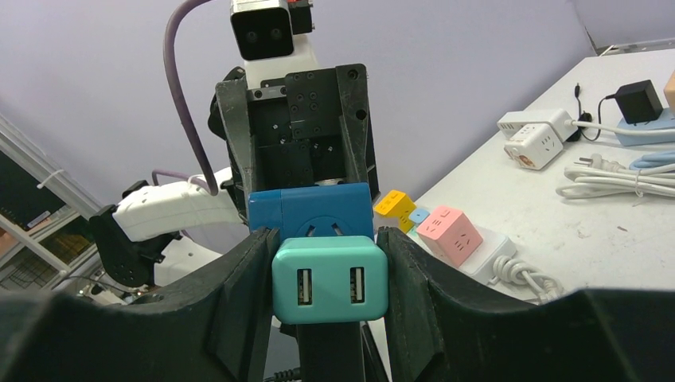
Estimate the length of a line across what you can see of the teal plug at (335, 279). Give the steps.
True size ≈ 3.8 cm
Edges: (272, 281), (387, 278)
Size in the image = √((387 - 272)² + (281 - 278)²) = 115 px
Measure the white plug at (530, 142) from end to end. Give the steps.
True size ≈ 6.9 cm
Edges: (520, 130), (548, 162)
Size in the image = √((548 - 520)² + (162 - 130)²) = 43 px
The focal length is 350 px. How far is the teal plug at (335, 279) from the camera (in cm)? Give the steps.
Depth = focal length × true size / size in the image = 350 × 3.8 / 115 = 11.6 cm
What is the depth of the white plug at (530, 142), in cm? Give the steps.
Depth = focal length × true size / size in the image = 350 × 6.9 / 43 = 56.2 cm
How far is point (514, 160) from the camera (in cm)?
65.3
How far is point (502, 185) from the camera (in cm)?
62.0
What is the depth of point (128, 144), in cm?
67.1
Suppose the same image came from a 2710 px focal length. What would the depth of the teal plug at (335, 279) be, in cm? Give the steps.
Depth = focal length × true size / size in the image = 2710 × 3.8 / 115 = 89.5 cm
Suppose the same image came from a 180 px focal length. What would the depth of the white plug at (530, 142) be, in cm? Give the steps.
Depth = focal length × true size / size in the image = 180 × 6.9 / 43 = 28.9 cm
